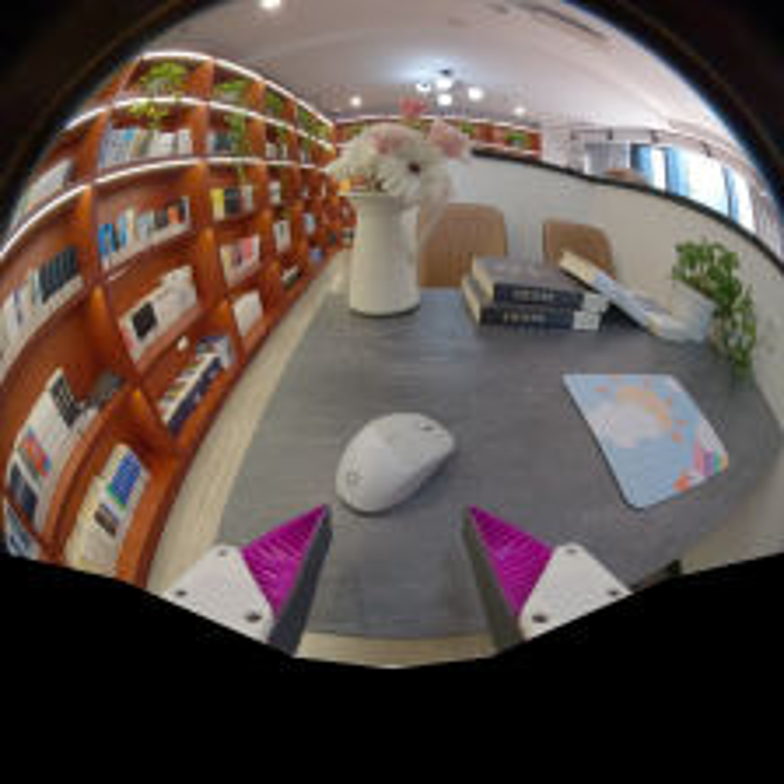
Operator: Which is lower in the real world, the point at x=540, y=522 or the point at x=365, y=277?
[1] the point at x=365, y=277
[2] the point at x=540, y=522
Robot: [2]
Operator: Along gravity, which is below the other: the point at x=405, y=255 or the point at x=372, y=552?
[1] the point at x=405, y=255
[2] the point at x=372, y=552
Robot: [2]
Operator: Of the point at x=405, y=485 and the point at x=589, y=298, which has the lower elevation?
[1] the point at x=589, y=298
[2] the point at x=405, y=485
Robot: [2]
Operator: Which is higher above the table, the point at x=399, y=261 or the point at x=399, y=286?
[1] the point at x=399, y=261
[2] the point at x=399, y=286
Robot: [1]
